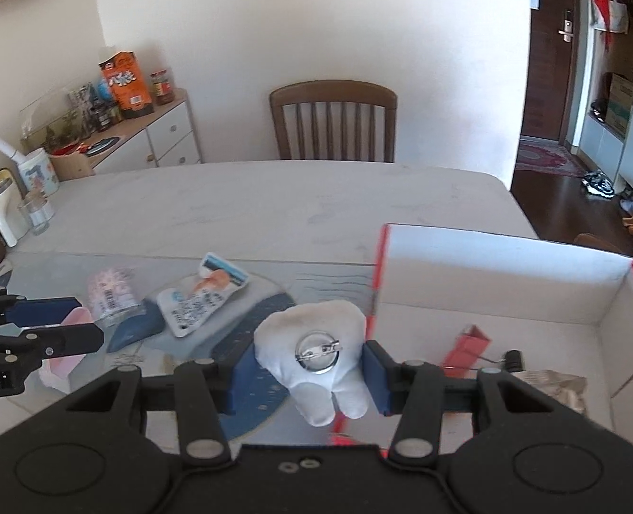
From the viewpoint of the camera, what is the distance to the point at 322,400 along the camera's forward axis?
12.5cm

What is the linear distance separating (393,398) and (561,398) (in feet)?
0.790

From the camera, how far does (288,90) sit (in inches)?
45.61

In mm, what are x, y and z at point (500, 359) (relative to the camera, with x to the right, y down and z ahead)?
(191, 106, 323)

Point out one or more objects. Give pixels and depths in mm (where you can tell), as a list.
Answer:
- white plush tooth (314, 358): 125 mm
- crumpled grey wrapper (561, 387): 237 mm
- wooden chair (333, 121): 1242 mm
- pink block (76, 318)
- small red carton (466, 344): 287 mm
- small dark bottle (513, 358): 298 mm

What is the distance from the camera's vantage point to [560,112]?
235.9cm

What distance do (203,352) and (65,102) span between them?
3.793ft

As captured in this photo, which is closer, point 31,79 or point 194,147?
point 31,79

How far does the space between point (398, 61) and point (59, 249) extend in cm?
116.1

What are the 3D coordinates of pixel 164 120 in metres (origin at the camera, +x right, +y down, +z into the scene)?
(-0.554, -0.503, 1.149)

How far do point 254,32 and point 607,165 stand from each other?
255.4 cm

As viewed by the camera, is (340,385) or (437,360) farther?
(437,360)

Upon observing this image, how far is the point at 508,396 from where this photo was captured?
7.7 cm

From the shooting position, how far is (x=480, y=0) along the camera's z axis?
86.9 cm

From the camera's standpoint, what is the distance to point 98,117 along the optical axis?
41.85 inches

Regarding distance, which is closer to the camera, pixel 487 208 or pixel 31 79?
pixel 487 208

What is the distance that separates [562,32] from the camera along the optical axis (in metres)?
1.882

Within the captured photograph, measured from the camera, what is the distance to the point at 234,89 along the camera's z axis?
1241 millimetres
